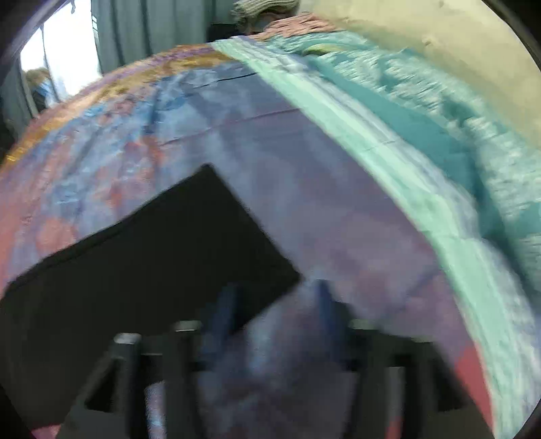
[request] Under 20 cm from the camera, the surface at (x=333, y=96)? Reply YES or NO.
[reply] NO
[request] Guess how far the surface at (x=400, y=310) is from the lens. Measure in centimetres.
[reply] Around 11.9 cm.
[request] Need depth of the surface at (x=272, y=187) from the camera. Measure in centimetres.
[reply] Roughly 17.3 cm from the viewpoint.
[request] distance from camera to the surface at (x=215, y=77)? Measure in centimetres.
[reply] Estimated at 34.7 cm.
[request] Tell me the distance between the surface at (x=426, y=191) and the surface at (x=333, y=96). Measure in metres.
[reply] My estimate is 0.228 m.
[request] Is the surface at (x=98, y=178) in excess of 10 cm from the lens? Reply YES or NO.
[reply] YES
